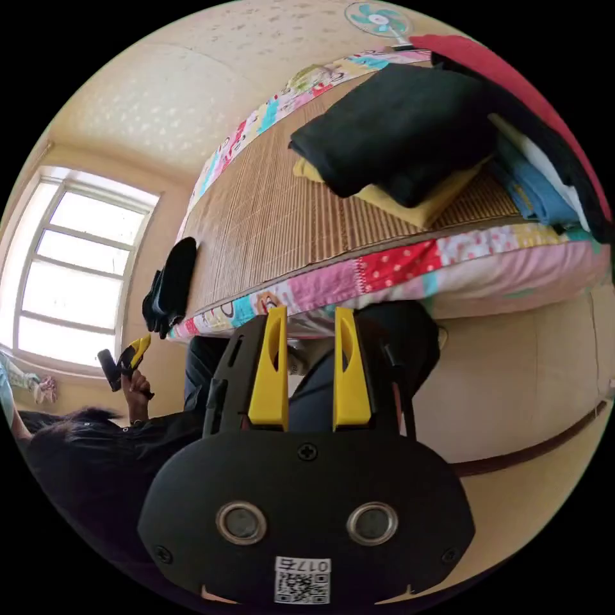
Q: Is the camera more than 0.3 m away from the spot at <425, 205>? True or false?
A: false
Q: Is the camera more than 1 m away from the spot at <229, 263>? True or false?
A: false
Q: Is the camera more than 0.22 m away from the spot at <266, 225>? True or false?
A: true
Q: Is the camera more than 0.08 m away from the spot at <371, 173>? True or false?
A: true
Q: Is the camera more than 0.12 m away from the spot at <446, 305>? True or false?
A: true
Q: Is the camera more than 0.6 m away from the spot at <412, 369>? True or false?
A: false
